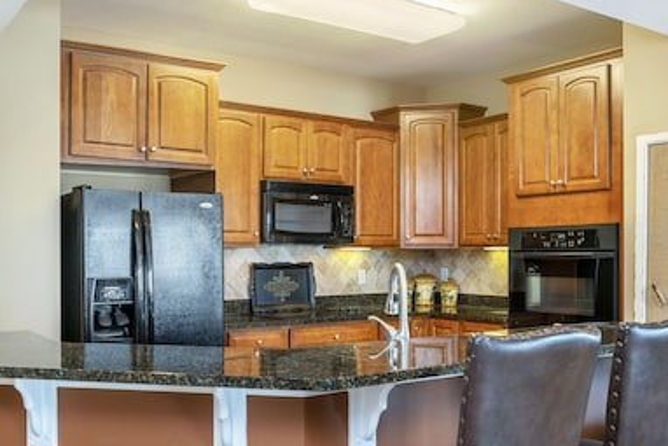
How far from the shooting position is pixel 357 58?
501cm

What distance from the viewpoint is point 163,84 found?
3.90 meters

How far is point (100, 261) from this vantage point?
10.9 feet

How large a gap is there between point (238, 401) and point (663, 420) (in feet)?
3.56

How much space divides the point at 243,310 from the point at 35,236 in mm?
1753

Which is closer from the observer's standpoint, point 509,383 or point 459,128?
point 509,383

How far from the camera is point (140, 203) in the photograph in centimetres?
346

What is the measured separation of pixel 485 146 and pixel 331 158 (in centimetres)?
107

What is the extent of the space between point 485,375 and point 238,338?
289 centimetres

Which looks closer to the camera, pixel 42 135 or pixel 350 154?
pixel 42 135

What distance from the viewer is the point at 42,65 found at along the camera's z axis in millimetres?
3398

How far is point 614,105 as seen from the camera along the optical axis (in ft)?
13.2

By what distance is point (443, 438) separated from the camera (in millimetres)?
2055

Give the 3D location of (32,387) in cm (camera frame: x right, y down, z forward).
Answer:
(-77, 42, 169)

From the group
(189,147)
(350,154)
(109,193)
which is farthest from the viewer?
(350,154)

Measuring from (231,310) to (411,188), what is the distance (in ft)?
5.22

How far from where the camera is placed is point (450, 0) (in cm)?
393

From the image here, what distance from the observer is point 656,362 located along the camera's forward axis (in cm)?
183

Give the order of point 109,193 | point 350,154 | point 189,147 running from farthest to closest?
point 350,154 → point 189,147 → point 109,193

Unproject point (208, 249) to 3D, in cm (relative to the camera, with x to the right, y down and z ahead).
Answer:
(-66, 14, 364)

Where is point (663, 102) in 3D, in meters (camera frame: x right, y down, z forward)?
(1.62, -0.59, 3.76)

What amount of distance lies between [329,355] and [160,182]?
288 cm

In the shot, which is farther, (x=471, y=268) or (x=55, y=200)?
(x=471, y=268)
